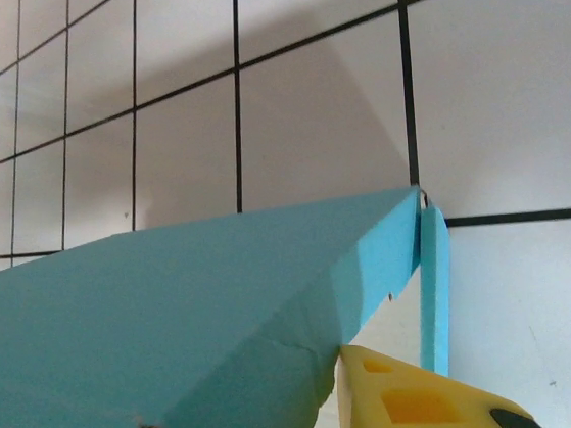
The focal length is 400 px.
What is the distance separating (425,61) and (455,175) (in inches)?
2.04

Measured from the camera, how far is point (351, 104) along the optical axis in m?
0.192

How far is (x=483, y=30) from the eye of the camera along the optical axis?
160 mm

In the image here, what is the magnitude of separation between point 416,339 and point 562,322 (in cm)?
5.3

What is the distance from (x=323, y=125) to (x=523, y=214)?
9.8 cm

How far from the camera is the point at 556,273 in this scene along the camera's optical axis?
0.459 ft

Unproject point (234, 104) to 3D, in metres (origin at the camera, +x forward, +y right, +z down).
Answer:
(0.237, -0.030, -0.064)

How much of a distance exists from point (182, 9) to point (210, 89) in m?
0.068

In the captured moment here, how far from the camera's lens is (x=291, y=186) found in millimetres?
210

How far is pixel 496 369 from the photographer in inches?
5.83

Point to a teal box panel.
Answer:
[191,310]

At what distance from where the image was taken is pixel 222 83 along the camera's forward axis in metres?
0.245

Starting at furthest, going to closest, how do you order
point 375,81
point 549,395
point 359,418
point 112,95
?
1. point 112,95
2. point 375,81
3. point 549,395
4. point 359,418

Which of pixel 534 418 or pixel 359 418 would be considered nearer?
pixel 359 418

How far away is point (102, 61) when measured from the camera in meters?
0.325

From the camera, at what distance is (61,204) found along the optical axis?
348 millimetres

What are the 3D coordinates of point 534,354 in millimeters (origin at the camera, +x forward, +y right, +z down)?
(142, 90, 51)

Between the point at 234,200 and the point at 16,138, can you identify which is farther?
the point at 16,138
